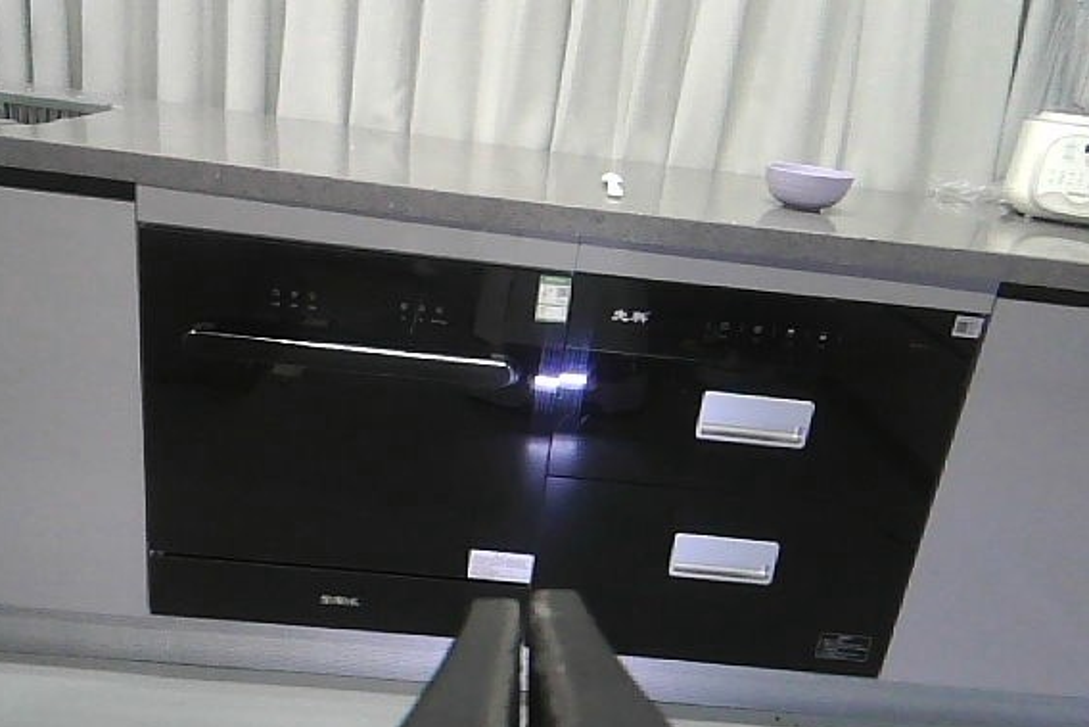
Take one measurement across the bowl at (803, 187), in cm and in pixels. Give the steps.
Real size ≈ 11.2 cm
Edges: (768, 183), (846, 193)
Size in pixels = √((846 - 768)² + (193 - 183)²) = 79 px
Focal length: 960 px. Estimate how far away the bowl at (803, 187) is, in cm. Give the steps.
Distance from the camera = focal length · real size / size in pixels = 960 · 11.2 / 79 = 136.1 cm
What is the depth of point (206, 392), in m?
1.359
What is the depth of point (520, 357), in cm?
135.2
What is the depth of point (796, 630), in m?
1.543
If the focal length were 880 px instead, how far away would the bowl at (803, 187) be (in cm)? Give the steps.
Distance from the camera = focal length · real size / size in pixels = 880 · 11.2 / 79 = 124.8 cm
